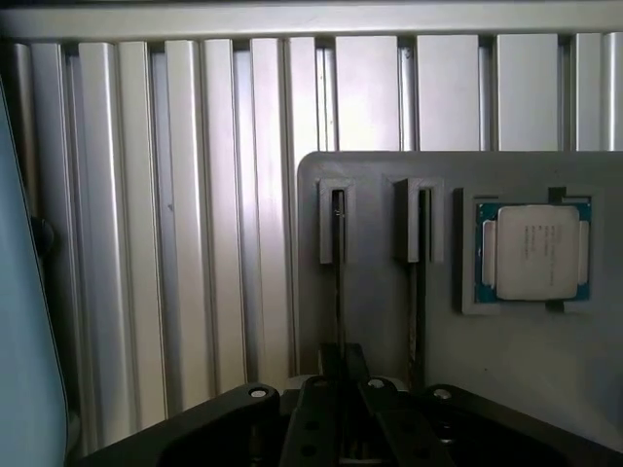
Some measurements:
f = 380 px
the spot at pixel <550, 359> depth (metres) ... 0.189
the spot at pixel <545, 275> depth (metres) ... 0.174
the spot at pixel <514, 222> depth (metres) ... 0.173
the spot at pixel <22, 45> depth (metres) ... 0.179
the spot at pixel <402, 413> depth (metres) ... 0.088
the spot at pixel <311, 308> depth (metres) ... 0.185
